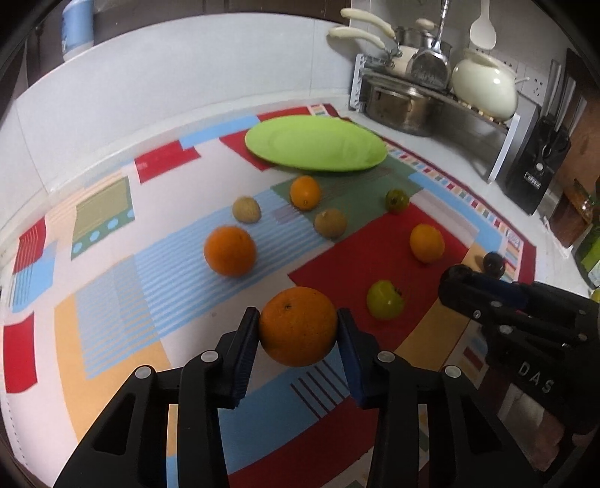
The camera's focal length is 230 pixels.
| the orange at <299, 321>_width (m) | 0.036 |
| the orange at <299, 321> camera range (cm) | 9.8 |
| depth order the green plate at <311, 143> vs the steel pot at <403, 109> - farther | steel pot |
